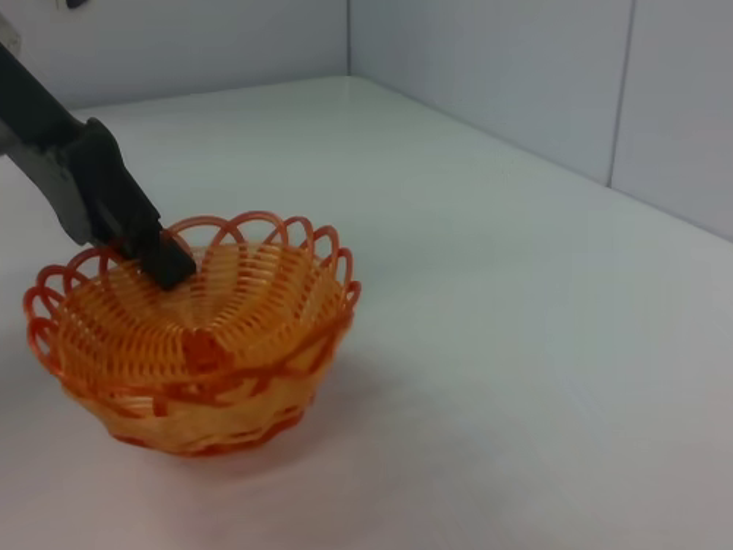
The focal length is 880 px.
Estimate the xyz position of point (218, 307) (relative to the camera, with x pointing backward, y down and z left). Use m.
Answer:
(-0.398, 0.015, 0.067)

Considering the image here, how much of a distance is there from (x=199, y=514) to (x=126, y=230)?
0.122 meters

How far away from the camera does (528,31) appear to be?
664mm

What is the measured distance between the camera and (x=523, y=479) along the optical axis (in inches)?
13.70

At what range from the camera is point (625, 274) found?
0.506 m

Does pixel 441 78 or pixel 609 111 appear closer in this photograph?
pixel 609 111

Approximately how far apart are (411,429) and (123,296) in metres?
0.139

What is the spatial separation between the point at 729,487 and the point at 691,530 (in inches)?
1.22

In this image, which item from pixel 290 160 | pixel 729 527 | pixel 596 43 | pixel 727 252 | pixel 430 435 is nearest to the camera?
pixel 729 527

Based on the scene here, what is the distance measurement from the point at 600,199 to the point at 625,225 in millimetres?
46

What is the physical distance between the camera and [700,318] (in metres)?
0.461

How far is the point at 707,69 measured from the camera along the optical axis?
0.530 metres

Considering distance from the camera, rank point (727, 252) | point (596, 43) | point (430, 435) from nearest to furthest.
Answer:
point (430, 435) → point (727, 252) → point (596, 43)

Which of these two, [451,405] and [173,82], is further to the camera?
[173,82]

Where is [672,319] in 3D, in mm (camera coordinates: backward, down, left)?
(-460, 23, -155)

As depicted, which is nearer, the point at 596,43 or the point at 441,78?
the point at 596,43

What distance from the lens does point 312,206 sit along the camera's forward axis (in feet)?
1.969

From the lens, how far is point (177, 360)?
38.0cm

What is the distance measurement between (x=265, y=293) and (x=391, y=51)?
0.508m

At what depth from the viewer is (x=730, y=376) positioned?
0.413m

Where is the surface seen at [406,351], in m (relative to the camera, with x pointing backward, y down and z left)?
(-0.432, 0.037, -0.019)

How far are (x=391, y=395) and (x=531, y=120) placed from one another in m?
0.354

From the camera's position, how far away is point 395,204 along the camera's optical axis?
0.605m
